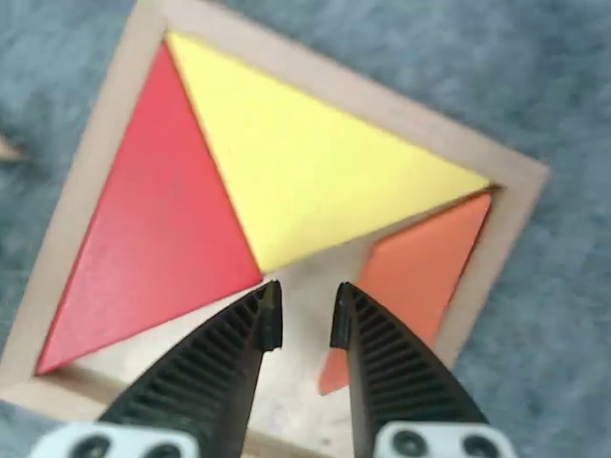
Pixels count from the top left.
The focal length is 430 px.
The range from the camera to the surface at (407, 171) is 5.3 inches.
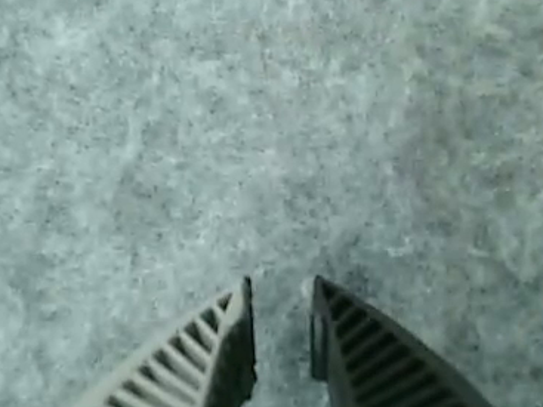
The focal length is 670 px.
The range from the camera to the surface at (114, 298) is 5.8 inches.
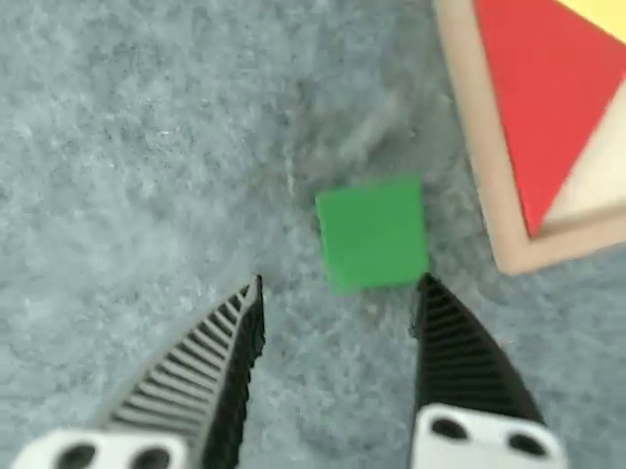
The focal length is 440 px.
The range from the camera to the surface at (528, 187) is 5.9 inches.
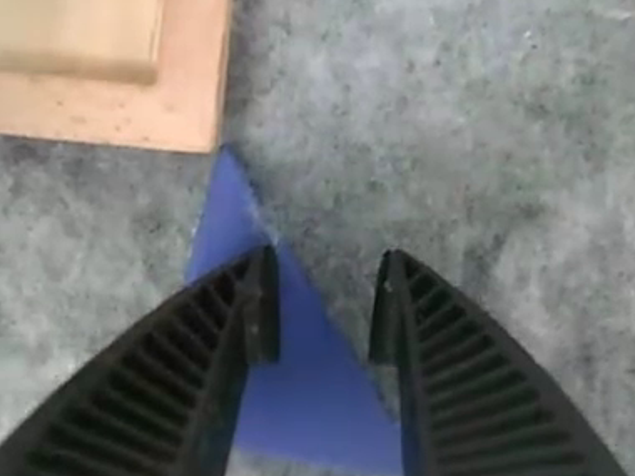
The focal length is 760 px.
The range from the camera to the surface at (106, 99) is 4.8 inches.
